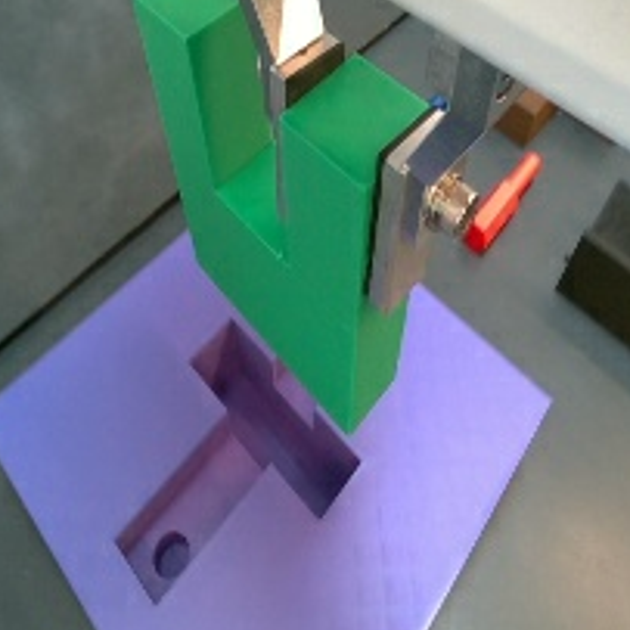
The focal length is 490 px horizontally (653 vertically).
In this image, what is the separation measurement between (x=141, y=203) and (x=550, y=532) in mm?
347

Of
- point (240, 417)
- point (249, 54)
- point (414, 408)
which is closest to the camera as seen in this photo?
point (249, 54)

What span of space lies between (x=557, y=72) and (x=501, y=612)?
0.27m

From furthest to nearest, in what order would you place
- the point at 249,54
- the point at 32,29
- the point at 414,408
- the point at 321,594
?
1. the point at 32,29
2. the point at 414,408
3. the point at 321,594
4. the point at 249,54

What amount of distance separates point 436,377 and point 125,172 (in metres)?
0.27

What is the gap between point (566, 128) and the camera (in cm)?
48.4

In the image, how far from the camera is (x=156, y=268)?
0.31 meters

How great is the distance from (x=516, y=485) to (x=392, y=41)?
39.3 cm

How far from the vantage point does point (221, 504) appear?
0.870ft

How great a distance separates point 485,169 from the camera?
451 millimetres

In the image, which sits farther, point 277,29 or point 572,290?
point 572,290

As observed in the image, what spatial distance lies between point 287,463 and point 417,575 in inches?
3.93

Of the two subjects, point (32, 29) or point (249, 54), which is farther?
point (32, 29)

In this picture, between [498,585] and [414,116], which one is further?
[498,585]

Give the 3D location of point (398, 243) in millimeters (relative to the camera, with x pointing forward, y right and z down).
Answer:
(127, 22, -14)

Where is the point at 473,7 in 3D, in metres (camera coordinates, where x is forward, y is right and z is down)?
(0.068, 0.022, -0.032)

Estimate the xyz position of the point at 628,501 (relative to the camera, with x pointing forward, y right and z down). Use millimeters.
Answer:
(307, 202, 90)

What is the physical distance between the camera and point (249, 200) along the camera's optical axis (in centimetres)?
18.2

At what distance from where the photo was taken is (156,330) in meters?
0.29

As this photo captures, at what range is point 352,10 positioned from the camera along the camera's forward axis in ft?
1.69

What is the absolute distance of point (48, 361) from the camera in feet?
0.91

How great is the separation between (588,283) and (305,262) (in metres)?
0.29

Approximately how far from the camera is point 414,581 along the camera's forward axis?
0.23 metres
